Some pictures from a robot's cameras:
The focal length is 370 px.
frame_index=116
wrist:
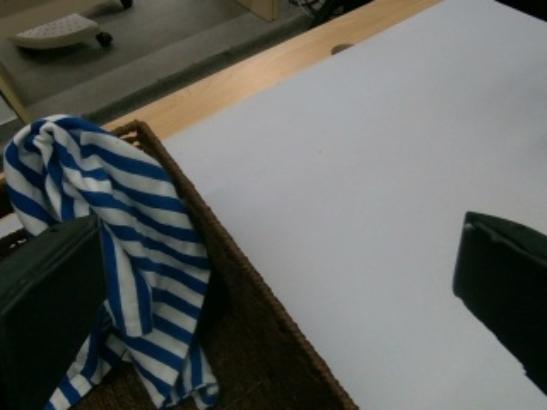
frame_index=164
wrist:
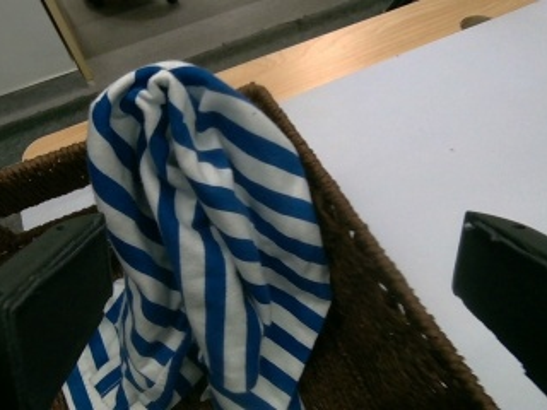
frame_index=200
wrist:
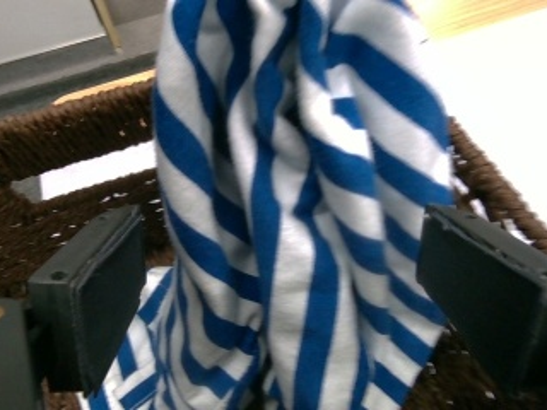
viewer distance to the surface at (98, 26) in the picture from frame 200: 116 cm
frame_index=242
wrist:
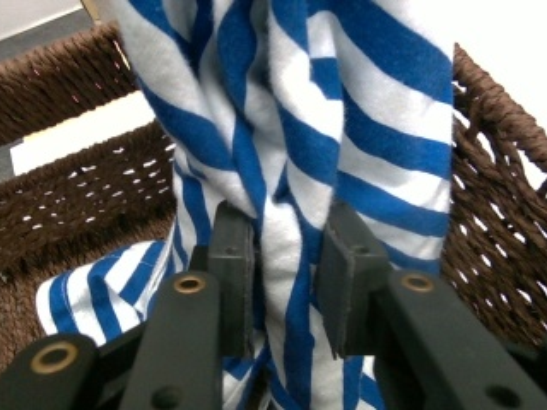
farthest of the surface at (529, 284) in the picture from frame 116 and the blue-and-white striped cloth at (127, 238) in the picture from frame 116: The blue-and-white striped cloth at (127, 238) in the picture from frame 116
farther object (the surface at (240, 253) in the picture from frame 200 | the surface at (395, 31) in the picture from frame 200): The surface at (240, 253) in the picture from frame 200
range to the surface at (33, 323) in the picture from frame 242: 19 cm
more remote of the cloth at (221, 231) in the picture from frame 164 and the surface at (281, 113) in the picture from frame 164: The surface at (281, 113) in the picture from frame 164
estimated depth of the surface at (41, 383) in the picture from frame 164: 6 cm
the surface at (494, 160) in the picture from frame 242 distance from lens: 11 cm
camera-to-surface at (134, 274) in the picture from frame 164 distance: 15 cm
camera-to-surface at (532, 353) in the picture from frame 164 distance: 8 cm
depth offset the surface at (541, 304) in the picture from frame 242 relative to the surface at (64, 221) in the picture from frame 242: -7 cm
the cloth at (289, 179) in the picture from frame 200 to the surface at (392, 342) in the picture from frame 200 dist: 9 cm
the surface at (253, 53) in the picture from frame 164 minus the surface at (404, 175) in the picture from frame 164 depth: 106 cm
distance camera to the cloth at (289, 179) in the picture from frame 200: 10 cm
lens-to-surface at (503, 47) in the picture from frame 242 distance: 27 cm
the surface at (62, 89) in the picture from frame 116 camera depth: 145 cm
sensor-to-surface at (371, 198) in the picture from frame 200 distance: 10 cm
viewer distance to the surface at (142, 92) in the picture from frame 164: 12 cm
